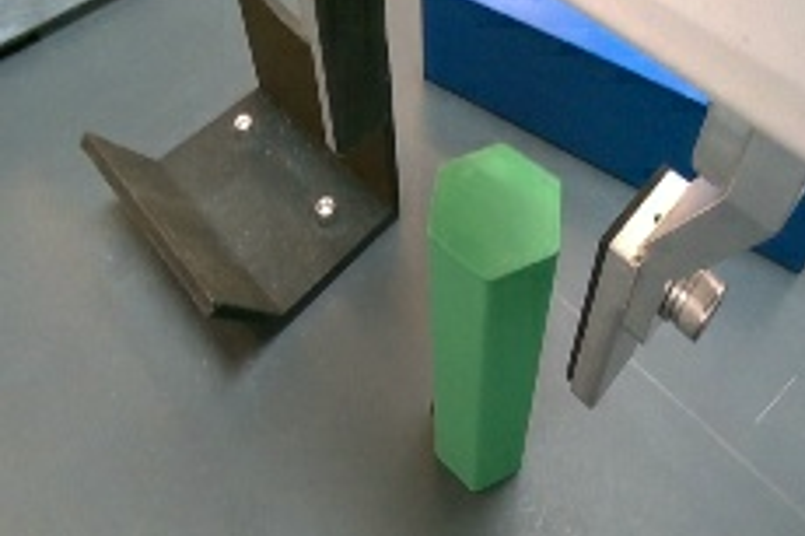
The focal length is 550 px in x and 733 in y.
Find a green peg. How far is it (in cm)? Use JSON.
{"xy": [488, 317], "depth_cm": 15.2}
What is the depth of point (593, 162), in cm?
30.5
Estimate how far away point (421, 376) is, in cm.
24.7
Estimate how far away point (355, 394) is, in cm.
24.4
